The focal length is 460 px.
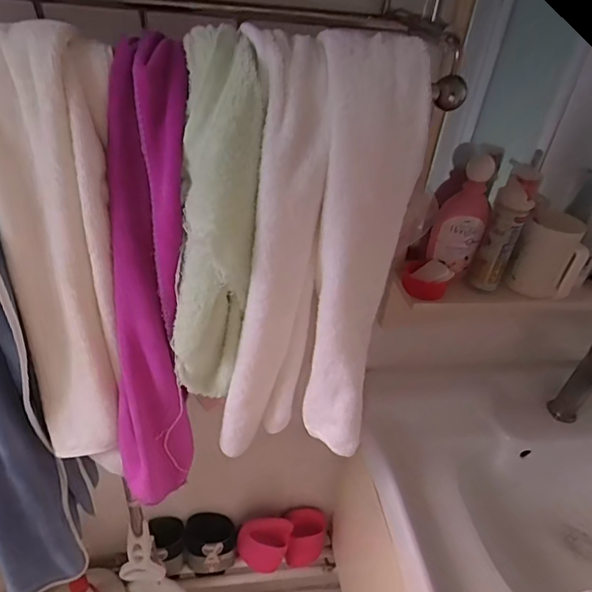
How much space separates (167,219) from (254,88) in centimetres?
12.5

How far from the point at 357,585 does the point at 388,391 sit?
19.13 inches

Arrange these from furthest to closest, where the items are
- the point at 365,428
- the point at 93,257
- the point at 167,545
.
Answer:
the point at 167,545 → the point at 365,428 → the point at 93,257

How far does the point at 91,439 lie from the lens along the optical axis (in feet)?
1.681

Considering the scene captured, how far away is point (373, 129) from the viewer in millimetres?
370

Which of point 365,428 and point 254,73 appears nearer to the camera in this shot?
point 254,73

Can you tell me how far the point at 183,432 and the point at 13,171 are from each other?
0.320m

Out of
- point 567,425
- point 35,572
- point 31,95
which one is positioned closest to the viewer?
point 31,95

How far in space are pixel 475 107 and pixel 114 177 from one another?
2.223 meters

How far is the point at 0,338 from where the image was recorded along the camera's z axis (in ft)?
1.527

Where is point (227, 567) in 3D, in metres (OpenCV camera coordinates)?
(-0.171, 0.677, 1.144)

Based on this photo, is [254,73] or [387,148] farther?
[387,148]

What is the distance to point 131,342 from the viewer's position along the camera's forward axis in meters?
0.426

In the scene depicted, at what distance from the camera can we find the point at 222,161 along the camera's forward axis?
34.9cm

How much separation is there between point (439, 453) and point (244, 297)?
764 millimetres

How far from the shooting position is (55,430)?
534mm

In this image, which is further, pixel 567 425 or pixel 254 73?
pixel 567 425

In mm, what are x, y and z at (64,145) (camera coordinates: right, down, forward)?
(-175, -113, 346)

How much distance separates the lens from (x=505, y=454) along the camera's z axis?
2.960ft

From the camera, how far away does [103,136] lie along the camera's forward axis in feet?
1.180

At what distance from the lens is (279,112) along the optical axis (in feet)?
1.158

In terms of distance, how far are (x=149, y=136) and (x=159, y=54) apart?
2.42 inches

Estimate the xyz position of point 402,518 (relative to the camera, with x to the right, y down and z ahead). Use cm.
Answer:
(15.2, 31.9, 65.5)
